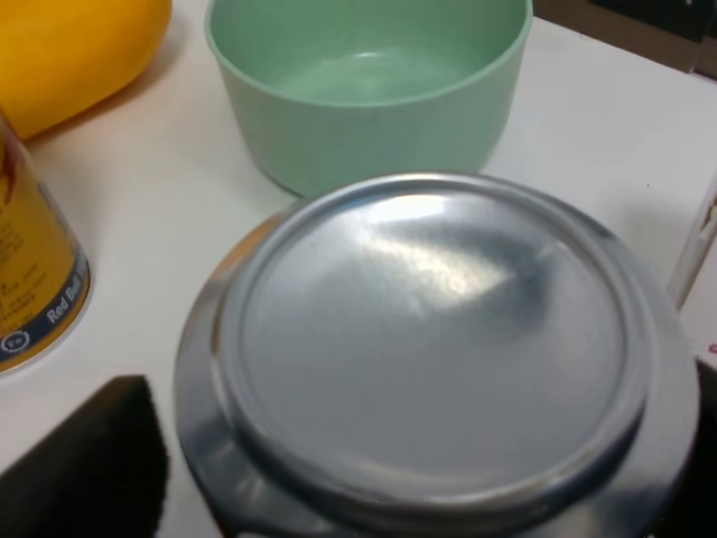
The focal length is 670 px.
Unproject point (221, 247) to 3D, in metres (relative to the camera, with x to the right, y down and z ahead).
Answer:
(-0.047, -0.009, 0.234)

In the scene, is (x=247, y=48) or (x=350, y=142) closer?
(x=350, y=142)

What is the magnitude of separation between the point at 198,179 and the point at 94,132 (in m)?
0.058

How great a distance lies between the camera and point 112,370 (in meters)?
0.203

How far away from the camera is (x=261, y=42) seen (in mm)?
274

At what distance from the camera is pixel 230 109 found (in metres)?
0.289

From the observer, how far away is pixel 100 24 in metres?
0.261

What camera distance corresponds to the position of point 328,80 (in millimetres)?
294

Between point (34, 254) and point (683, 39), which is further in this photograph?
point (683, 39)

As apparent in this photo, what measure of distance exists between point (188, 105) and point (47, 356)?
0.129 metres

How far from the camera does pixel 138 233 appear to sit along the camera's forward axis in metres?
0.241

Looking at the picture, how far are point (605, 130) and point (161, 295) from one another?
17.5cm

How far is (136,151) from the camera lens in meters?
0.273

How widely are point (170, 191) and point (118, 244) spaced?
0.031m

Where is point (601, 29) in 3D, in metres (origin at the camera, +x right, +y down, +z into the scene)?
(0.106, -0.105, 0.295)

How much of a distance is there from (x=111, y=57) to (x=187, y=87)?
0.128 ft

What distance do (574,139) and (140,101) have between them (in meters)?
0.182

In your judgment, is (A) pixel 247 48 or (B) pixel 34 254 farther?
(A) pixel 247 48

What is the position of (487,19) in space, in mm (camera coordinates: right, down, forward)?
(51, -98, 265)

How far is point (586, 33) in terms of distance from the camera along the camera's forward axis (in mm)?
302

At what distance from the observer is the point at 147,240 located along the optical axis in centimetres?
23.9
